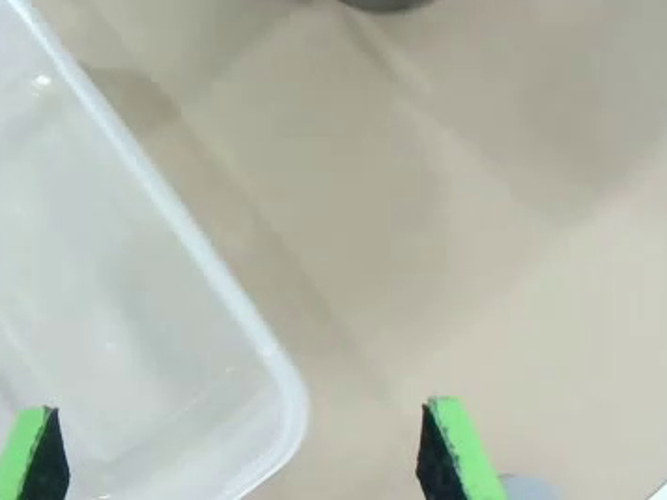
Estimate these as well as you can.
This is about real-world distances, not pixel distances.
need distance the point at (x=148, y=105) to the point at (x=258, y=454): 23.3 centimetres
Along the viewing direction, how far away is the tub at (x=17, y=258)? 42.0 centimetres
